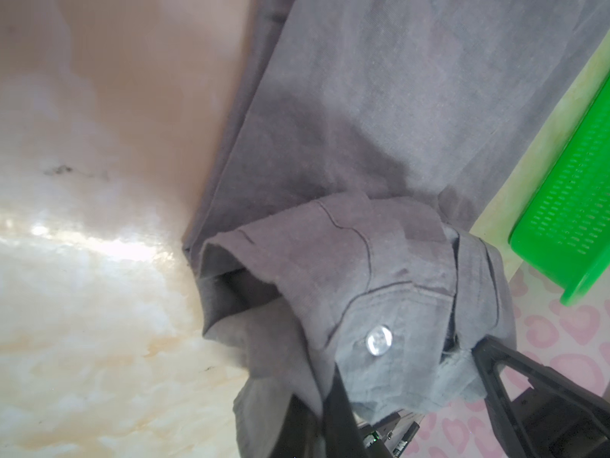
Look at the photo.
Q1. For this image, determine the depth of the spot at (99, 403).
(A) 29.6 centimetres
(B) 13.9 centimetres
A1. B

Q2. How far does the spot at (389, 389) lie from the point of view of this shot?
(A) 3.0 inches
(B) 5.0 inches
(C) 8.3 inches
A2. B

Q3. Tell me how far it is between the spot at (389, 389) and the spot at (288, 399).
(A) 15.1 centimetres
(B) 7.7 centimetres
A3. B

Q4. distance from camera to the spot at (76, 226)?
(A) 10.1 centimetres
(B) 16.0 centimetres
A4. A

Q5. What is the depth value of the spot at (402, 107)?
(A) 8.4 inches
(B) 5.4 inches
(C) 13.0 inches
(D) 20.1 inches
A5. B

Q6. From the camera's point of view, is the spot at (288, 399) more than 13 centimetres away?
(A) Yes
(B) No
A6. B

